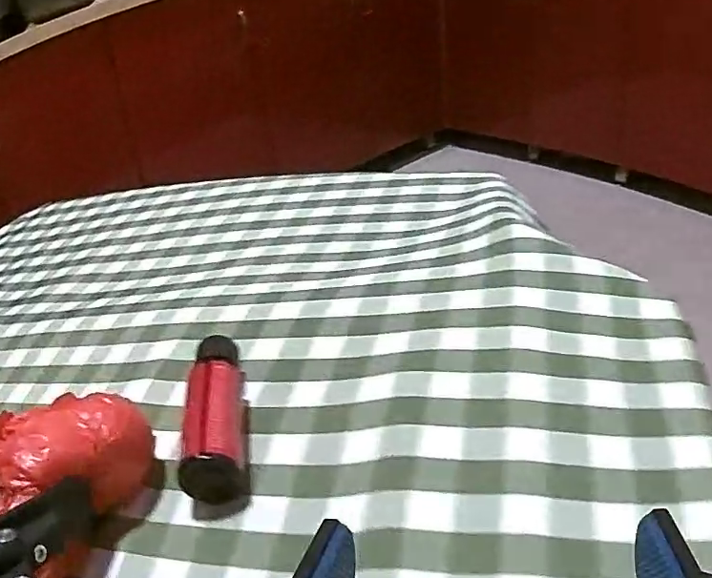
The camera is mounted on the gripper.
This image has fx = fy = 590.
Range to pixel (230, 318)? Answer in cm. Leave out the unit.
29.2
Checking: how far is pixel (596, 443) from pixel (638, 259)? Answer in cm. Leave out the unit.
132.2
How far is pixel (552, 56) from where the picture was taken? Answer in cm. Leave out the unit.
161.6
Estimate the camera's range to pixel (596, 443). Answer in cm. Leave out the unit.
17.9
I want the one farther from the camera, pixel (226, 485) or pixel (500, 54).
pixel (500, 54)
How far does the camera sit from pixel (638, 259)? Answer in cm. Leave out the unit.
134.0
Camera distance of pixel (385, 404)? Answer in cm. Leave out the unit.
21.4
